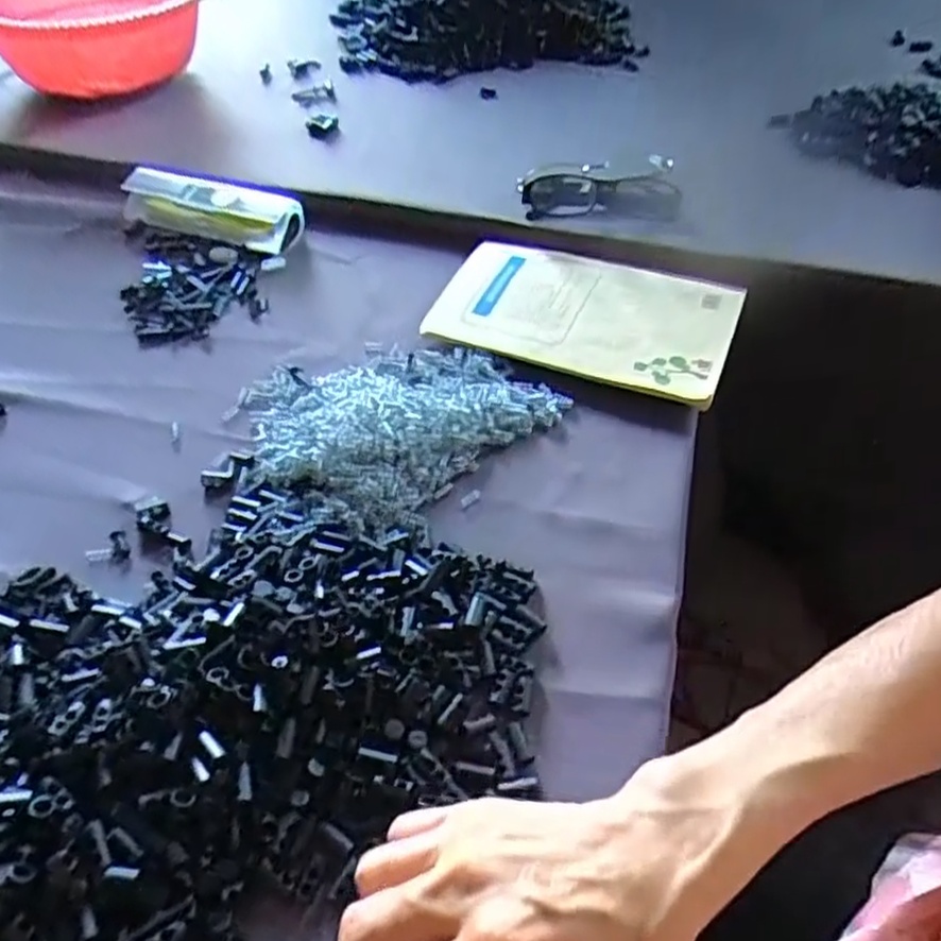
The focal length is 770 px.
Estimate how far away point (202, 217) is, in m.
0.635
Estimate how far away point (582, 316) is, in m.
0.546
